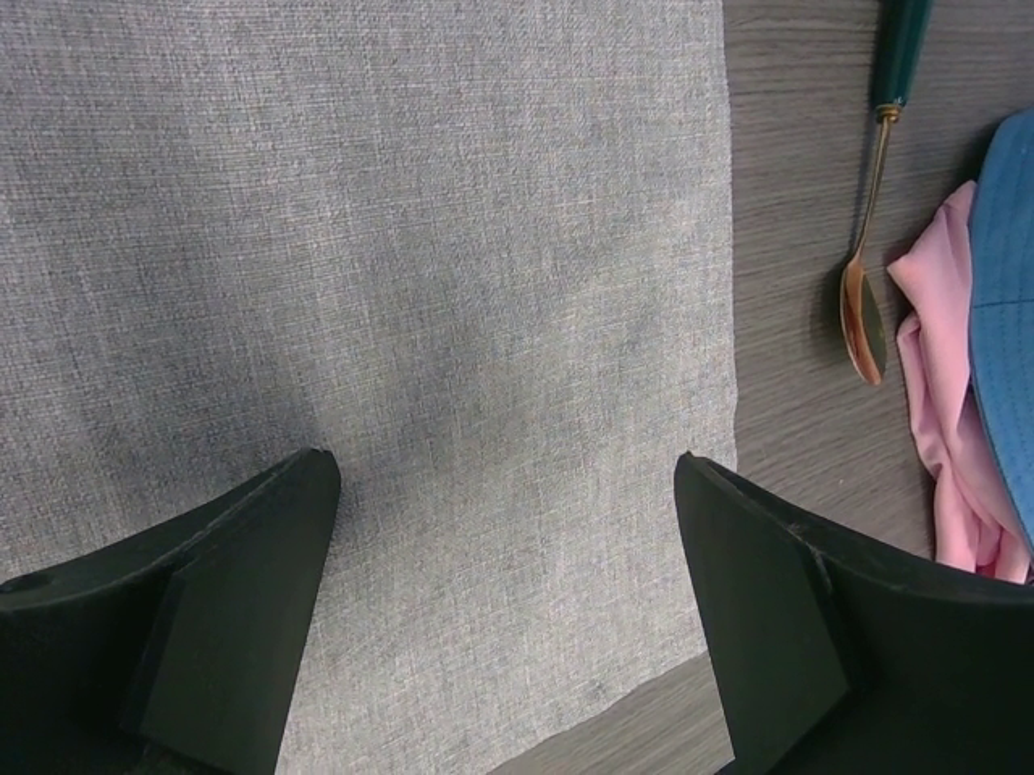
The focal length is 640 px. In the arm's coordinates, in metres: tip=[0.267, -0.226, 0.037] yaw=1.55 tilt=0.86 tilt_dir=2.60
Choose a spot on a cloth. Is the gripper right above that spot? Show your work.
Cloth: at (981, 540)
Where the gripper would land: (457, 445)
Gap right in the image ≈ 0.269 m
Gap up in the image ≈ -0.077 m
Image right, in the arm's axes = (cos(yaw), sin(yaw)) = (cos(1.55), sin(1.55)) = (0.021, 1.000)
Image up, in the arm's axes = (-sin(yaw), cos(yaw)) = (-1.000, 0.021)
Move = gap right × image right + gap up × image up = 0.269 × (0.021, 1.000) + (-0.077) × (-1.000, 0.021) = (0.083, 0.267) m
Target = tip + move = (0.267, -0.226) + (0.083, 0.267) = (0.350, 0.041) m
Length of the move = √(0.083² + 0.267²) = 0.280 m
Lined up (within 0.02 m)? 0.280 ≥ 0.02, so no
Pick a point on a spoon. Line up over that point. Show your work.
Spoon: at (870, 322)
Where the gripper would land: (457, 445)
Gap right in the image ≈ 0.170 m
Gap up in the image ≈ 0.030 m
Image right, in the arm's axes = (cos(yaw), sin(yaw)) = (cos(1.55), sin(1.55)) = (0.021, 1.000)
Image up, in the arm's axes = (-sin(yaw), cos(yaw)) = (-1.000, 0.021)
Move = gap right × image right + gap up × image up = 0.170 × (0.021, 1.000) + 0.030 × (-1.000, 0.021) = (-0.026, 0.171) m
Target = tip + move = (0.267, -0.226) + (-0.026, 0.171) = (0.241, -0.055) m
Length of the move = √((-0.026)² + 0.171²) = 0.173 m
Lined up already (within 0.02 m)? 0.173 ≥ 0.02, so no
